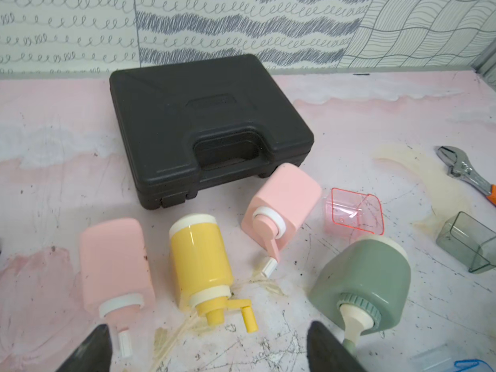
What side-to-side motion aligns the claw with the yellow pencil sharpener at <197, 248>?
1.0 cm left
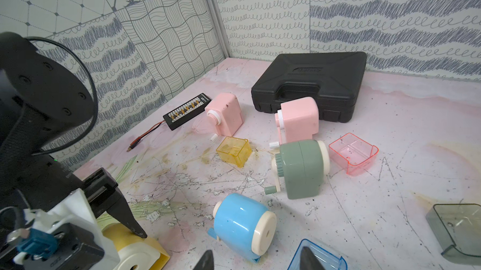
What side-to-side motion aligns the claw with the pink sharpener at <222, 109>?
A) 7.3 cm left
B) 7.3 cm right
A
